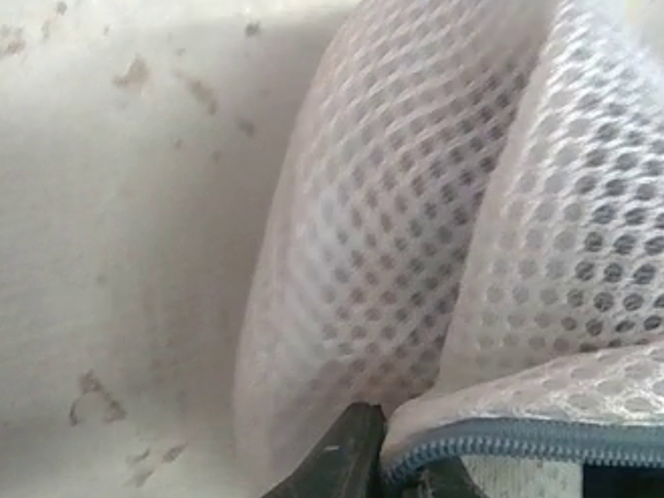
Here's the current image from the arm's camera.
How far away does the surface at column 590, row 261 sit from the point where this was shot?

Around 116 mm.

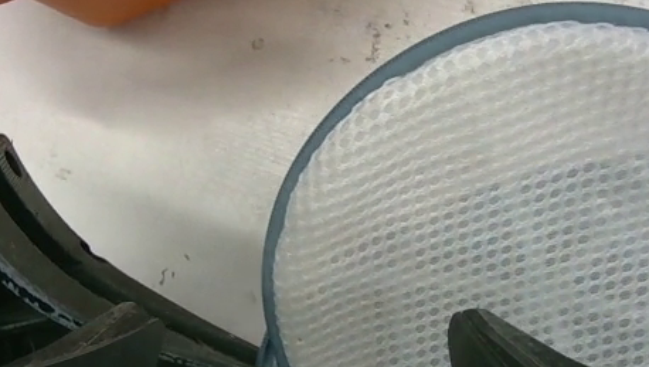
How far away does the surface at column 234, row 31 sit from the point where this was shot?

Around 334 mm.

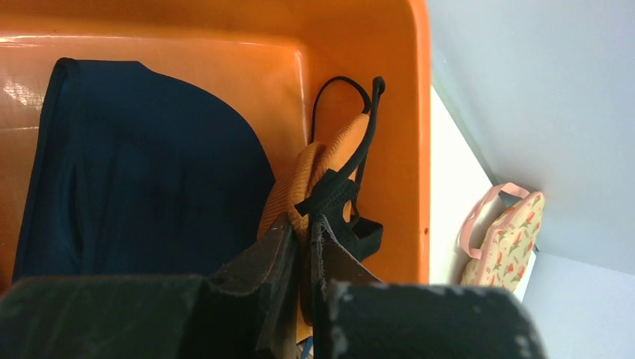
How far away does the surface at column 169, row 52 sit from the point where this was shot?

Around 209 mm.

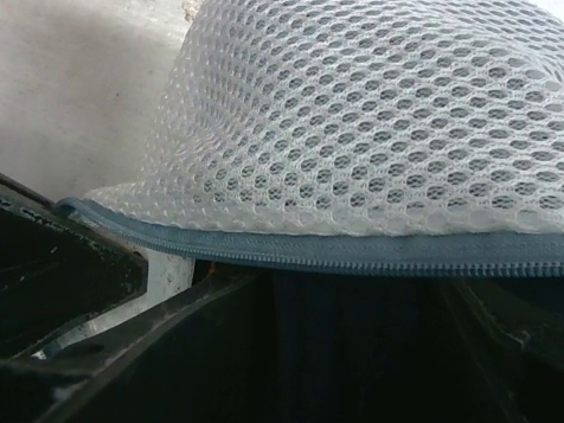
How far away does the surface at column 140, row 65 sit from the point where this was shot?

Around 203 mm.

